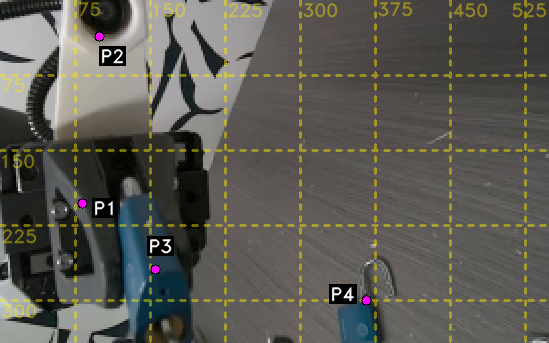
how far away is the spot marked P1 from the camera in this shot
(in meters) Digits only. 0.117
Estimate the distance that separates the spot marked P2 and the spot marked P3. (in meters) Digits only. 0.108
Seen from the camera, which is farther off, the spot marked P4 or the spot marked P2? spot marked P4
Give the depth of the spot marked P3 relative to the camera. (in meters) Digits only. 0.090
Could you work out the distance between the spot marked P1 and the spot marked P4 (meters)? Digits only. 0.321
